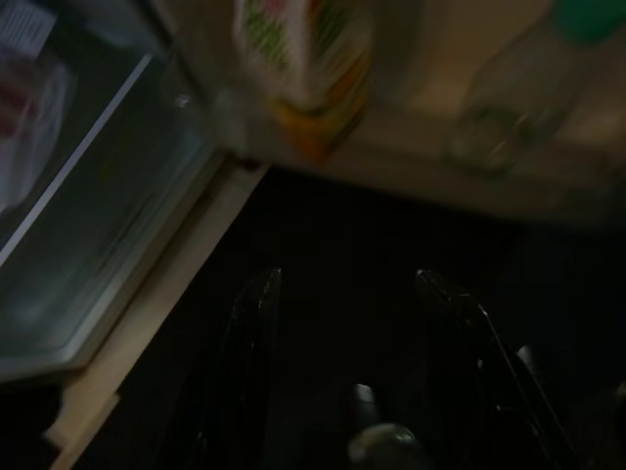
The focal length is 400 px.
Between the spot at (20, 43) and the spot at (129, 230), which is further from where the shot was taken?
=> The farther one is the spot at (129, 230).
Let me know the depth of the spot at (223, 180). Use centimeters. No need to be exact.
=> It's roughly 66 cm from the lens.
Would the spot at (136, 186) be more than 30 cm from the camera in this shot?
=> Yep.
If I'm looking through this camera, how far away is the spot at (52, 399) in centimeters? No need to be exact.
=> It's roughly 63 cm from the lens.
Give me the depth of the spot at (132, 296). Use centimeters. No need to be exact.
=> Close to 63 cm.
